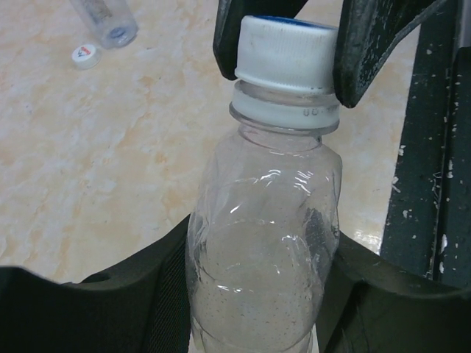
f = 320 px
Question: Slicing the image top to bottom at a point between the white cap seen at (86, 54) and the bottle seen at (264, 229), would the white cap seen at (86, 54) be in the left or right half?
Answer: left

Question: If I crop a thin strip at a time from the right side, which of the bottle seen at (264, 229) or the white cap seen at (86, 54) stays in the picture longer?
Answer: the white cap

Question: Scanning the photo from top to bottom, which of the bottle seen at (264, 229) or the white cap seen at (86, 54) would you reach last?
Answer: the bottle

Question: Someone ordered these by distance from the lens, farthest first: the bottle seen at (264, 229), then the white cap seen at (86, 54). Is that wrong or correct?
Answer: wrong

